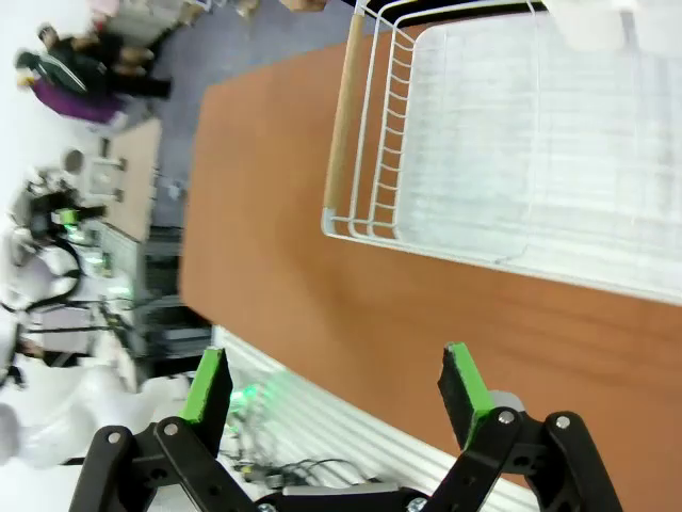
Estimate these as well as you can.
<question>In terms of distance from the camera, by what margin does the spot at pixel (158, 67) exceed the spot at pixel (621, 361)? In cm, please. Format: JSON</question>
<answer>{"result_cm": 305.0}</answer>
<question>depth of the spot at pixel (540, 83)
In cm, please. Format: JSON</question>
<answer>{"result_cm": 38.2}</answer>
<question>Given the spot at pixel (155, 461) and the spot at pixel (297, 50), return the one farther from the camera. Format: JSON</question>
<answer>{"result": "spot at pixel (297, 50)"}</answer>
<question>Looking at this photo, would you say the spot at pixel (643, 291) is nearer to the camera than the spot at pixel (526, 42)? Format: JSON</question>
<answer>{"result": true}</answer>
